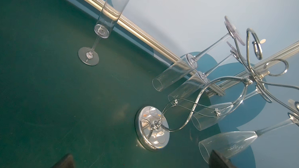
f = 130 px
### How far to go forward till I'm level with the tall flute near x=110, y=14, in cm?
29.6

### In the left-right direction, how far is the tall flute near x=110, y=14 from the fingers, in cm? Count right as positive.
-7.0

